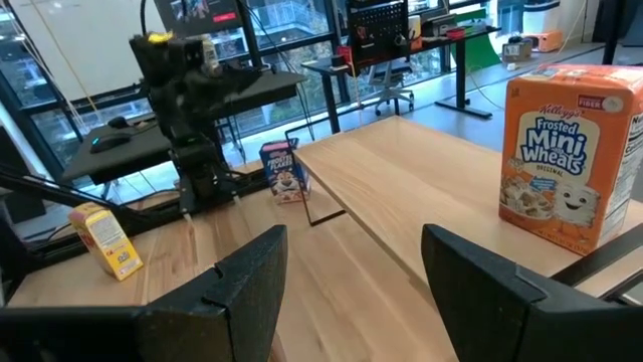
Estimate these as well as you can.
**Question:** How far are the gripper fingertips from the orange box at (573, 151)?
**Answer:** 18.3 centimetres

